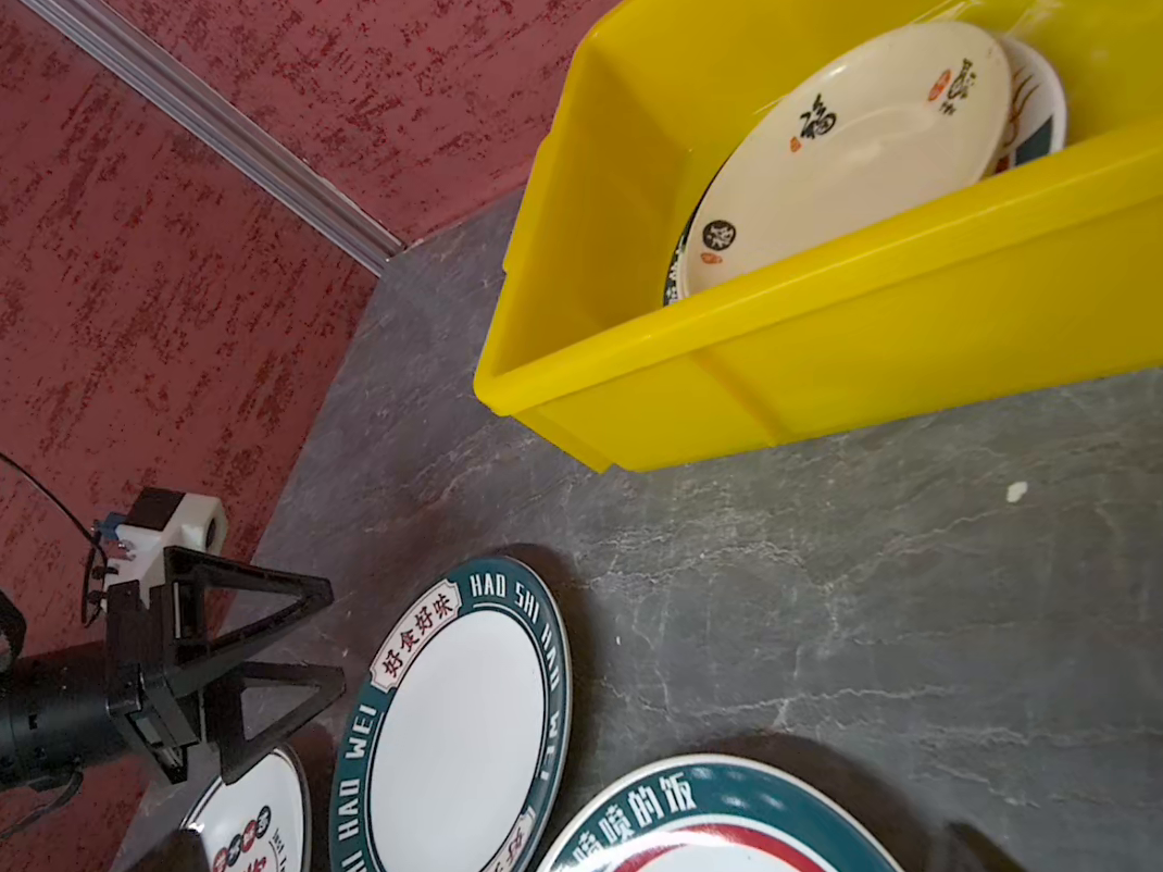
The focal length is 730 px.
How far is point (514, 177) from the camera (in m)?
0.703
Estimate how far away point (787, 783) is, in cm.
23.8
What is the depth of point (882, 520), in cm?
27.5
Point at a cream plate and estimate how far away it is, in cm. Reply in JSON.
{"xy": [885, 134], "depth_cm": 33.5}
